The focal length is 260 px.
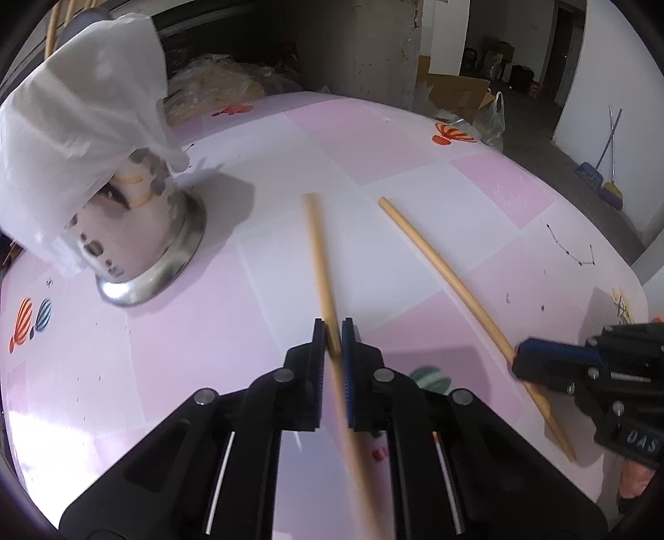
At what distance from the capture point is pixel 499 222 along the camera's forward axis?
17.5 centimetres

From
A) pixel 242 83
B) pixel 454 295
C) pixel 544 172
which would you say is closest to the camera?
pixel 454 295

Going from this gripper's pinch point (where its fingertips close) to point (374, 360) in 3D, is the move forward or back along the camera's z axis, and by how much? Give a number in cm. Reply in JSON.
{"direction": "back", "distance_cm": 4.0}

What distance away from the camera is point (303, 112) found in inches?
11.02

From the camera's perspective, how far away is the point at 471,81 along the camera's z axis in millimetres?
613

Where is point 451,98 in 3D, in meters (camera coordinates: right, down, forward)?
(0.395, -0.555, 0.656)

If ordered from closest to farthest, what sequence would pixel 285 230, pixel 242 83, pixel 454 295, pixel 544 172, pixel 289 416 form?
pixel 289 416 → pixel 454 295 → pixel 285 230 → pixel 242 83 → pixel 544 172

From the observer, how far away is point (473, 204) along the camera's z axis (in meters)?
0.185

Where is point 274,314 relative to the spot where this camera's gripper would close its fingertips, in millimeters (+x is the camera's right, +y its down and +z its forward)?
(-32, -7, 7)

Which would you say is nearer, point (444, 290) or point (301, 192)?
point (444, 290)

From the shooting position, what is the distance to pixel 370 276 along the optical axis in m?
0.150

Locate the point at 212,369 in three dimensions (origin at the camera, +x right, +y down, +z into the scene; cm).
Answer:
(-6.6, 5.7, 11.9)

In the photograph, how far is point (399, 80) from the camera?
350mm

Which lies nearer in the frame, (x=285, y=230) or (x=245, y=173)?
(x=285, y=230)

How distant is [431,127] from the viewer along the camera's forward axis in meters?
0.263

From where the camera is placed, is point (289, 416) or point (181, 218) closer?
point (289, 416)

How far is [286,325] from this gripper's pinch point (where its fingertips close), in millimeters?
25

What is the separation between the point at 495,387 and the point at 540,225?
0.519 ft

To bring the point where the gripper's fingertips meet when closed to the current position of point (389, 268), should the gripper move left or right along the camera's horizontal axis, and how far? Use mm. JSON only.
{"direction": "right", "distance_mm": 34}

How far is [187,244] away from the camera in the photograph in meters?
0.158

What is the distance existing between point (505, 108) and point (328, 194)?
2.878m

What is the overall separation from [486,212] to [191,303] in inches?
9.00

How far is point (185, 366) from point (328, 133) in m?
0.246

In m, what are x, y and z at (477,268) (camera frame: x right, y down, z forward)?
(0.096, 0.003, 0.152)

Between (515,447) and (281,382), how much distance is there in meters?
0.074

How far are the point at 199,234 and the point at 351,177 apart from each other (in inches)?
5.03

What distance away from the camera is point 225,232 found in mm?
171
